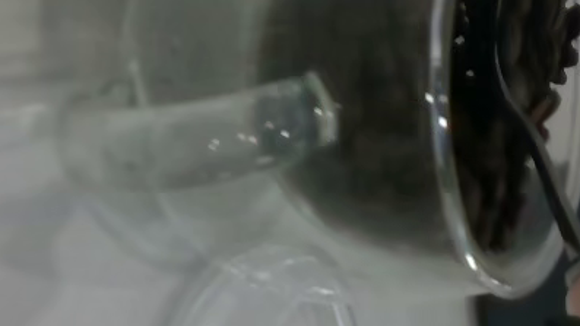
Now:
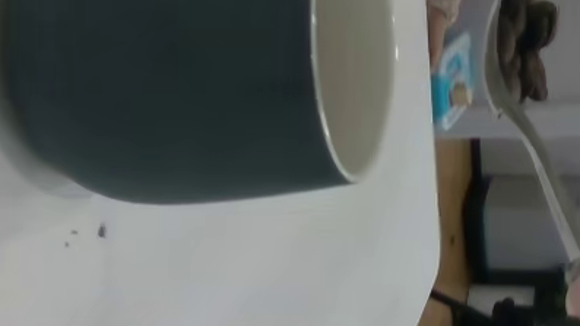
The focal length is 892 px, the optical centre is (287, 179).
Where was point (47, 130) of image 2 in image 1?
[504, 324]
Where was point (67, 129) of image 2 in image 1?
[521, 325]
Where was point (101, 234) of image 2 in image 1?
out of view
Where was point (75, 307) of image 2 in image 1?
out of view
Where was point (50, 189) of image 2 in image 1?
out of view
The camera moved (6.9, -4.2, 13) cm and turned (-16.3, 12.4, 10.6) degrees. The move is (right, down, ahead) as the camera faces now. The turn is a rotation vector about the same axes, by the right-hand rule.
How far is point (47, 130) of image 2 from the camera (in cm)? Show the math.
Same point in image 1: (504, 324)
Lens distortion: small
Without the rotation = (504, 324) rotated by (16.3, -12.4, -10.6) degrees = (305, 45)
Shift in x = 305 − 47 = 258 px
Pixels from centre = 305 − 287 = 18 px
Depth = (focal length × move right − pixels from centre × move ahead) ÷ shift = (892 × 6.9 − 18 × 13) ÷ 258 = (6154.8 − 234) ÷ 258 = 5920.8 ÷ 258 = 22.9 cm
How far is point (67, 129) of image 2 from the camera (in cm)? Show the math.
Same point in image 1: (521, 325)
Lens distortion: small
Without the rotation = (521, 325) rotated by (16.3, -12.4, -10.6) degrees = (321, 43)
Shift in x = 321 − 67 = 254 px
Pixels from centre = 321 − 287 = 34 px
Depth = (focal length × move right − pixels from centre × move ahead) ÷ shift = (892 × 6.9 − 34 × 13) ÷ 254 = (6154.8 − 442) ÷ 254 = 5712.8 ÷ 254 = 22.5 cm
